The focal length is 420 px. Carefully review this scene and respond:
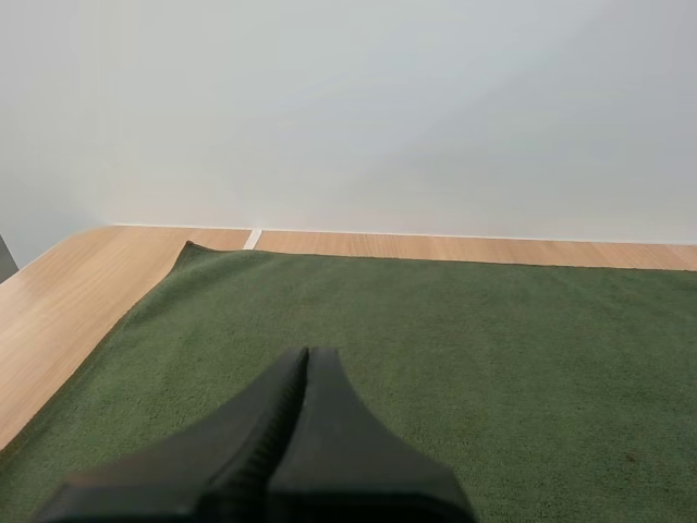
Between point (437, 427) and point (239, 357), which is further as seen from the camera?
point (239, 357)

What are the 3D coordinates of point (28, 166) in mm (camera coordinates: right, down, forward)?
(-376, -106, 481)

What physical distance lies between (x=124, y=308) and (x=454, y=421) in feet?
0.960

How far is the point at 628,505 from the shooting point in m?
0.217

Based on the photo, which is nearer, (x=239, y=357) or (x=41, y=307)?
(x=239, y=357)

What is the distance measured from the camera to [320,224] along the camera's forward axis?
496 millimetres

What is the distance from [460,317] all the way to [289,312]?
0.143 m

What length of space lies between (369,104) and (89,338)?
0.326 meters

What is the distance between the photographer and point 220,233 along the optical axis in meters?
0.494

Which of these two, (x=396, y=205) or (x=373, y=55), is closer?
(x=373, y=55)

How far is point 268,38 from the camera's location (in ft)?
1.289

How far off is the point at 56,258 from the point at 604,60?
0.580 meters

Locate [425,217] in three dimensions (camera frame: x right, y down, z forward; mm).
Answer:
(79, -47, 482)

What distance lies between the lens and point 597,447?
247 mm

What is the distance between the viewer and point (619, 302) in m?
0.379

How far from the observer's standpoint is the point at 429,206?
18.70 inches

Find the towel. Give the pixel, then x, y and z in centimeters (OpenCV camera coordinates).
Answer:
(436, 361), at (5.8, 7.5, 30.9)

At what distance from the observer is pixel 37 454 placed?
9.69 inches
